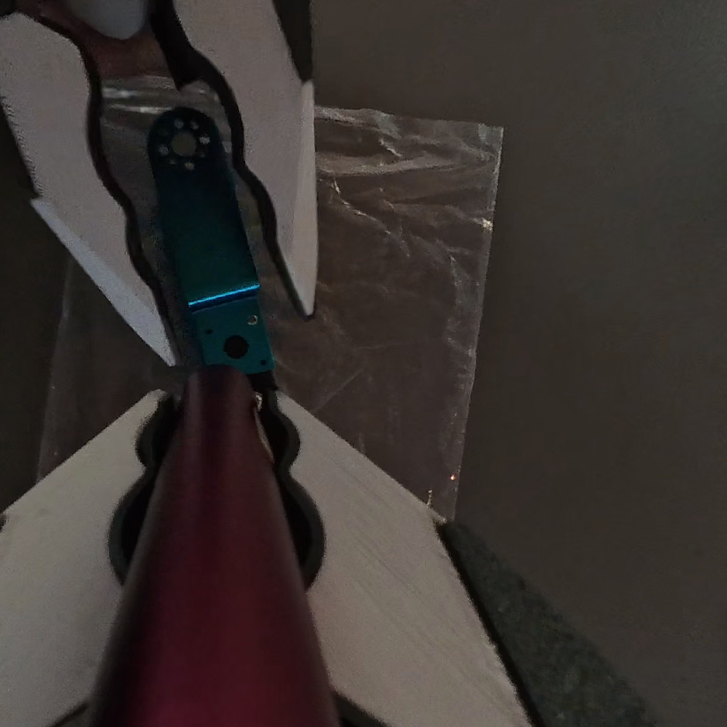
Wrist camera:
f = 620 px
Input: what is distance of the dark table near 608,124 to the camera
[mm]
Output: I'd estimate 322 mm.
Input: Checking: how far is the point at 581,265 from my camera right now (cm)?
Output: The camera is 30.6 cm from the point at 581,265.
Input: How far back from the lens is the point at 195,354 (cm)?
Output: 24.7 cm, roughly.
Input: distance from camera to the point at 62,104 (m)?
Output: Depth: 0.164 m.
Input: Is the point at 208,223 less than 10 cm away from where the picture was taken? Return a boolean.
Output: False
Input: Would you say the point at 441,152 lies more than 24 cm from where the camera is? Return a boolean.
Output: True
